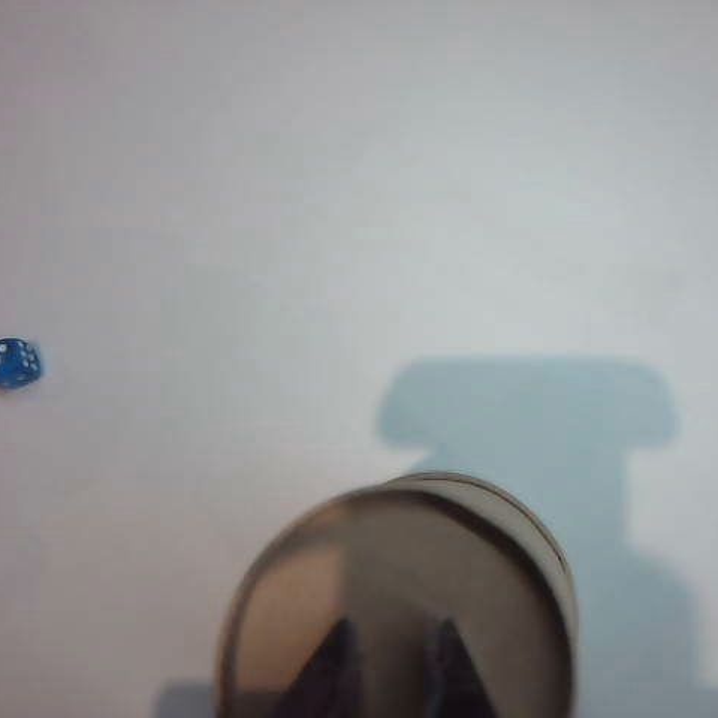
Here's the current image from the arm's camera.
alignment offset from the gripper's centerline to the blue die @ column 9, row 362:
Left: 12.4 cm, down: 2.4 cm
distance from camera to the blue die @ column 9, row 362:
20.0 cm
